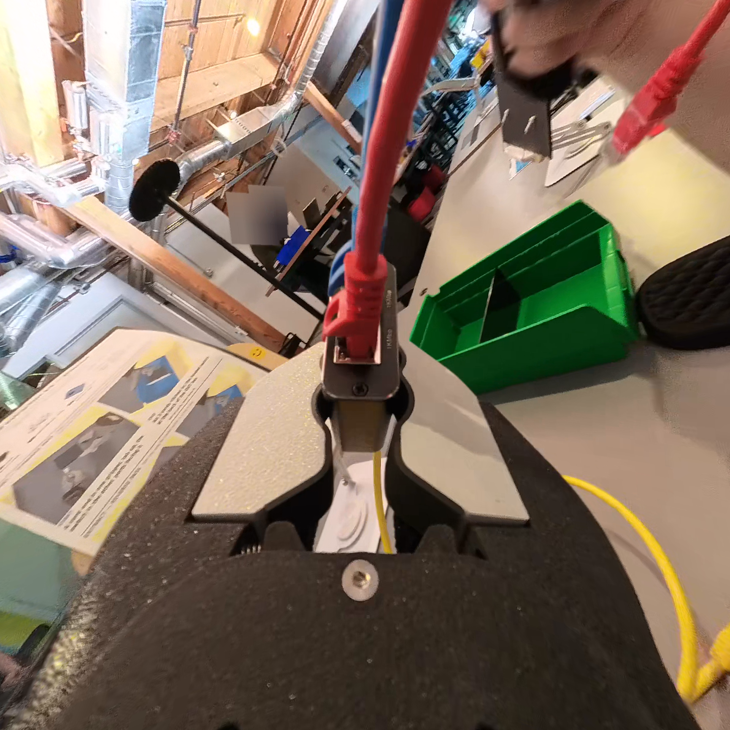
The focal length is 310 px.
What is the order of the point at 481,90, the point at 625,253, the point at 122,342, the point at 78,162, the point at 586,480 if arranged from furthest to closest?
the point at 481,90 > the point at 78,162 > the point at 122,342 > the point at 625,253 > the point at 586,480

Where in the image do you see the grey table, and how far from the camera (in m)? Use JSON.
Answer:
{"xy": [592, 414], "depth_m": 0.330}

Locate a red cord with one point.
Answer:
(389, 130)

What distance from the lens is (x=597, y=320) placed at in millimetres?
302

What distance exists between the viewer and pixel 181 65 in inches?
144.74

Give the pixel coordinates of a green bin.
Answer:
[553,316]

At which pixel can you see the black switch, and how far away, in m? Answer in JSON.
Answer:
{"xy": [360, 371], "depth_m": 0.093}

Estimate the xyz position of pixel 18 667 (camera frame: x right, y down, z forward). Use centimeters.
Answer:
(-234.7, 204.6, 207.2)

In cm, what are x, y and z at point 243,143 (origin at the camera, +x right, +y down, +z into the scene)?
(-178.6, -324.6, 448.8)

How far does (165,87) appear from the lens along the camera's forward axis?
352.5cm

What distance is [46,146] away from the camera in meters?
2.243

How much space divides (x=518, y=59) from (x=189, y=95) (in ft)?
17.046

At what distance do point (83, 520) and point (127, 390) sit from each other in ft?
0.545

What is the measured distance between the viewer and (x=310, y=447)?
3.04 inches

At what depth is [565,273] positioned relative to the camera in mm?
474

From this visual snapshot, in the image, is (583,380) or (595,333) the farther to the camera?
(583,380)

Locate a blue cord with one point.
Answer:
[380, 63]

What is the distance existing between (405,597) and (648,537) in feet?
0.920

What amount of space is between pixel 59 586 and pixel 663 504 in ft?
19.884

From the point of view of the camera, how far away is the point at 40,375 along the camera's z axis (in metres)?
3.089

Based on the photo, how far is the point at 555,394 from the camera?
0.378 meters

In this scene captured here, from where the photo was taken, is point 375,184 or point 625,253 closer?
point 375,184

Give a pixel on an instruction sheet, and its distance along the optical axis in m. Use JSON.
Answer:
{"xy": [91, 426], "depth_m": 0.394}
